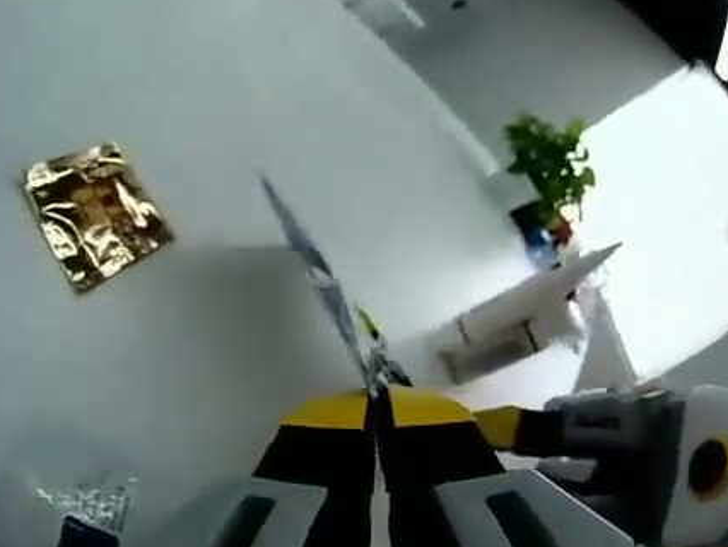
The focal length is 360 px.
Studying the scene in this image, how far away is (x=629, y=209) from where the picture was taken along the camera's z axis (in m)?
1.974

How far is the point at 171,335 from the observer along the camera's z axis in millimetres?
143

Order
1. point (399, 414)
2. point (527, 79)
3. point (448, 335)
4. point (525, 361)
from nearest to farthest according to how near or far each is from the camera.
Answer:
point (399, 414)
point (448, 335)
point (525, 361)
point (527, 79)

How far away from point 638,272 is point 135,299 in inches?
104.43

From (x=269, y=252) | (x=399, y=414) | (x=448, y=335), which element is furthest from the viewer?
(x=448, y=335)

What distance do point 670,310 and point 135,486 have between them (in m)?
2.734

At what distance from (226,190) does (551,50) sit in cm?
304.1

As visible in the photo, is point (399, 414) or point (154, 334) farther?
point (154, 334)

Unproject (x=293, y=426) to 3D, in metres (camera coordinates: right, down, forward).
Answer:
(-0.019, 0.041, 0.089)

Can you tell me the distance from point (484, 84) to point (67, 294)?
304.2cm

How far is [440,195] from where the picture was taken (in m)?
0.566

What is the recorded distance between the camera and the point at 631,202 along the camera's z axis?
196.6cm

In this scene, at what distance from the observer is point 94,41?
0.498ft

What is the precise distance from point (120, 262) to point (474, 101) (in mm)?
2967

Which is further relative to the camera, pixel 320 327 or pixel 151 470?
pixel 320 327

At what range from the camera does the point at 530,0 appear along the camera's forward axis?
2.203 metres

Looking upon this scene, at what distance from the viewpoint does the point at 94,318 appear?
4.57 inches

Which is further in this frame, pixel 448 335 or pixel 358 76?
pixel 358 76

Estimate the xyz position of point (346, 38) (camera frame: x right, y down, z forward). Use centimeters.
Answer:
(-4.0, -49.3, 64.9)

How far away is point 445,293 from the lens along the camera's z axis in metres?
0.393

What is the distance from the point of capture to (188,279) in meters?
0.163

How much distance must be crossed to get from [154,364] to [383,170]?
0.355 m

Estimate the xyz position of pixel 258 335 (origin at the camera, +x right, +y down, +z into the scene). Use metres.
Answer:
(-0.055, 0.033, 0.182)
